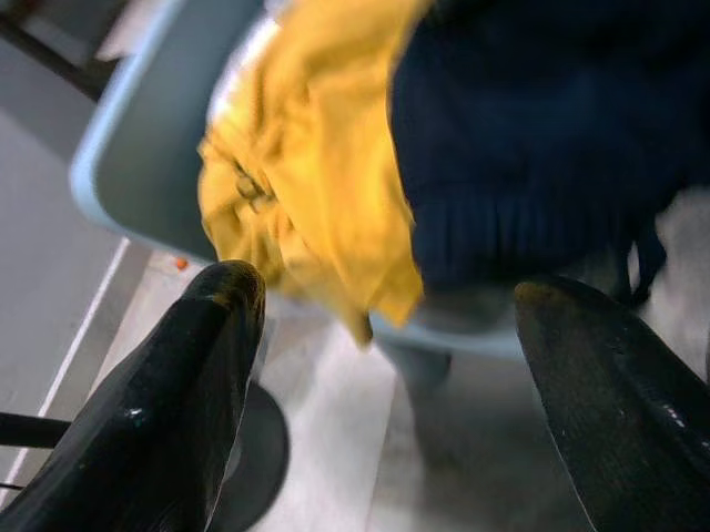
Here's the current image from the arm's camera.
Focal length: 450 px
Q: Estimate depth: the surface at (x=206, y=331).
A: I'd say 69 millimeters.
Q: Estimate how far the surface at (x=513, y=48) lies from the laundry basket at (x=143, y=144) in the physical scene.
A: Estimated: 253 millimeters.
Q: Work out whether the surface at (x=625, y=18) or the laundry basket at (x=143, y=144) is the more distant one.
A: I think the laundry basket at (x=143, y=144).
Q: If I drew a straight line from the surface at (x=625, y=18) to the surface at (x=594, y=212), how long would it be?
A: It comes to 68 millimeters.
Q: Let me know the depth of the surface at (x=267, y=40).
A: The depth is 272 millimeters.
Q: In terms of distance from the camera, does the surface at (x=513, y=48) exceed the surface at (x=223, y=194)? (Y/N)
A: N
